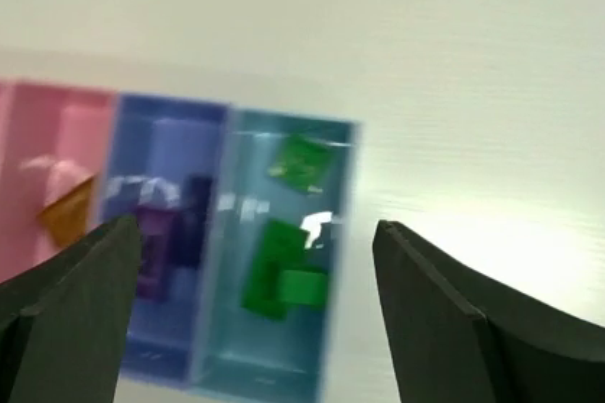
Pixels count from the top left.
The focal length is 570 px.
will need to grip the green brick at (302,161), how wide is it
3.3 centimeters
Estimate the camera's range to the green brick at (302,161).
38.3 centimeters
